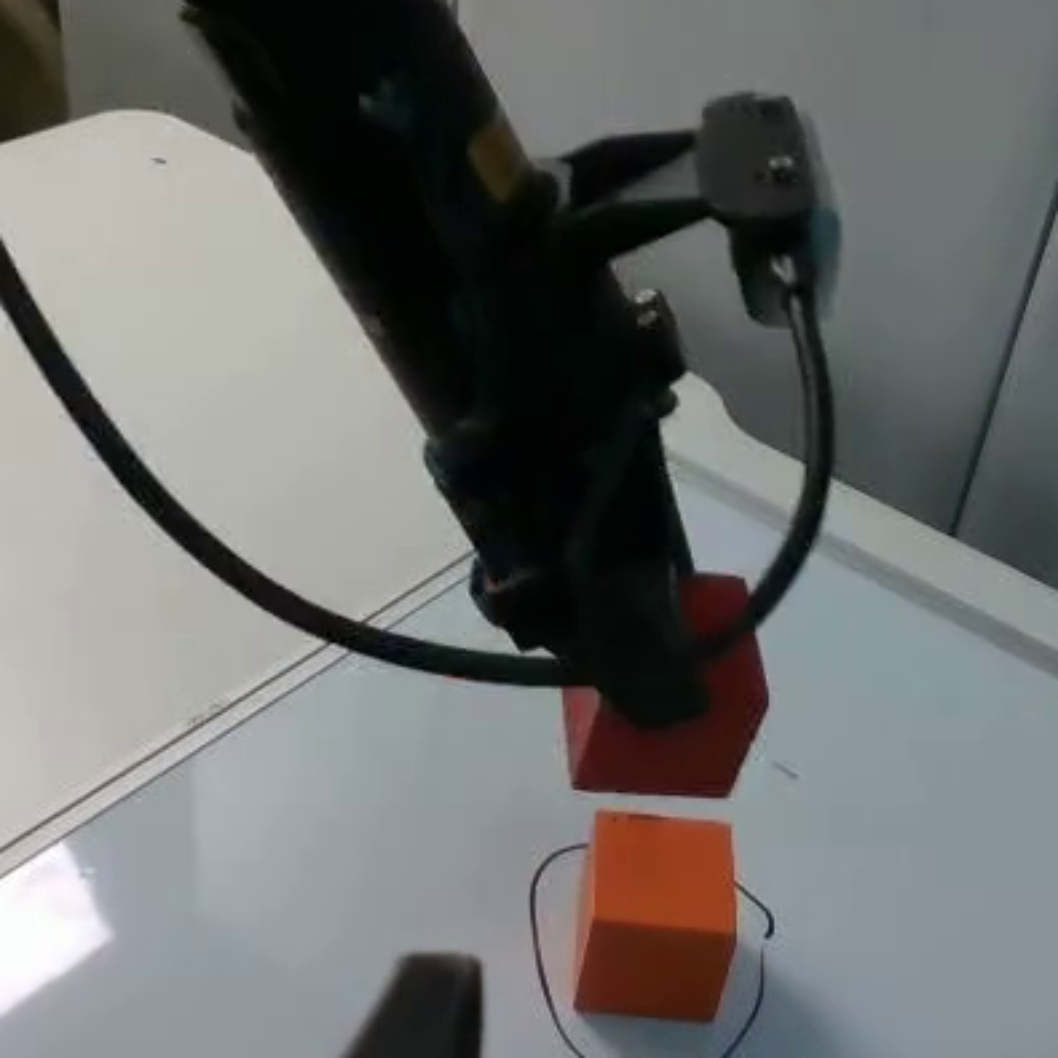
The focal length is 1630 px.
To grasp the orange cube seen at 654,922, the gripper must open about 0.05 m.
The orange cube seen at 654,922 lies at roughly 0.53 m from the camera.
